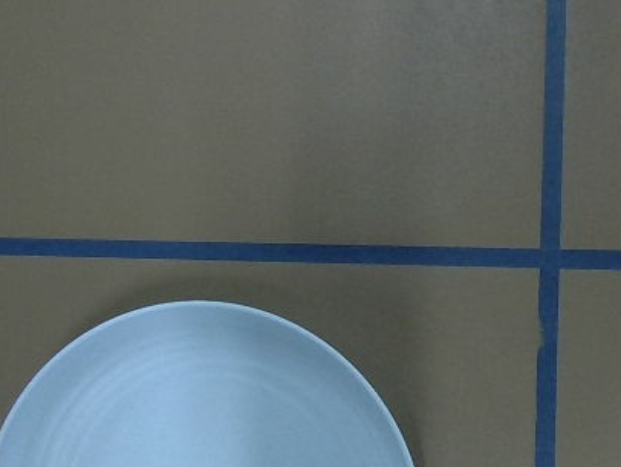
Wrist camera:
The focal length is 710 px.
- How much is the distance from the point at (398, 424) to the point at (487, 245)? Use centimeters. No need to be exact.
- 10 centimeters
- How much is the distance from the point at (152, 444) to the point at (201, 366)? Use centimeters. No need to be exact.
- 5 centimeters
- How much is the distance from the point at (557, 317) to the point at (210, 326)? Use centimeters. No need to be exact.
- 18 centimeters
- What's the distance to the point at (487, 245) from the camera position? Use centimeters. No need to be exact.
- 37 centimeters
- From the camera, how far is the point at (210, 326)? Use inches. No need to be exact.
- 15 inches
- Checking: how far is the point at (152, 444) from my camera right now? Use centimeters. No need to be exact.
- 38 centimeters
